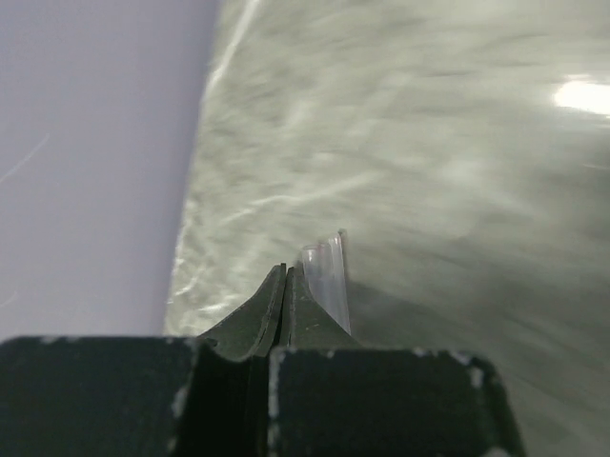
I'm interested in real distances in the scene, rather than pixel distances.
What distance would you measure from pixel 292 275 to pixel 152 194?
0.433 feet

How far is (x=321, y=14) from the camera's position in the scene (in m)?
0.129

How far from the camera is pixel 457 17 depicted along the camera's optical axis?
0.323 ft

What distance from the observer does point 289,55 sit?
5.61 inches

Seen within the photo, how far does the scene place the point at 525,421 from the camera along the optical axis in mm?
100

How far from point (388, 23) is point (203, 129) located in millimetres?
110

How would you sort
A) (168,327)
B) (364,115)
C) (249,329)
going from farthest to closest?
(168,327) > (364,115) > (249,329)

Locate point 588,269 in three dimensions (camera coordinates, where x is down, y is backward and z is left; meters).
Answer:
(0.009, -0.086, -0.066)

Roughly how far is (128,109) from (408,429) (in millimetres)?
205

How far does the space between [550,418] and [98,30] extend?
22.2 centimetres

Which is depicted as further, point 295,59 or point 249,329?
point 295,59

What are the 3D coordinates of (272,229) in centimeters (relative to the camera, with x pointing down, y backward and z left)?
(0.0, -16.3, 1.4)

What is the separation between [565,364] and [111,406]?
103 mm

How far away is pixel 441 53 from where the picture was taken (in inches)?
4.04

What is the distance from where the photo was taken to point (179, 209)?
9.34 inches

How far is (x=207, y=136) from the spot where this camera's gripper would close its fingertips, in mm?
88

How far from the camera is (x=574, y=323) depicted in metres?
0.089

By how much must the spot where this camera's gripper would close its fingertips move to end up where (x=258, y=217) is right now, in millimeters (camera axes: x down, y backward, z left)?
(-24, -19, 14)

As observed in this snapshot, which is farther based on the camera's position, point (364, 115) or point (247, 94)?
point (247, 94)

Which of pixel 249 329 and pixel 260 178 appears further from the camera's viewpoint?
pixel 260 178

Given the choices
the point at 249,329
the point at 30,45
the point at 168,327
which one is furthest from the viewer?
the point at 168,327

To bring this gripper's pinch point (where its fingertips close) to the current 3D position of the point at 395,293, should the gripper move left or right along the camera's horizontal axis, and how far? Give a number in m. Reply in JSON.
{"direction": "right", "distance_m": 0.036}

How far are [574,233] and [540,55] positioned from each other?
0.140ft

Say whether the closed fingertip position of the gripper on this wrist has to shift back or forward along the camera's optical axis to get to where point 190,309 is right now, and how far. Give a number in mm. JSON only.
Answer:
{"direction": "forward", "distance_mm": 77}

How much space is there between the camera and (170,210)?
234 millimetres

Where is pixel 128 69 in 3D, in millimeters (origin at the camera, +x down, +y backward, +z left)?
(-80, -182, 86)

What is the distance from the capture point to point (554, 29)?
0.084m
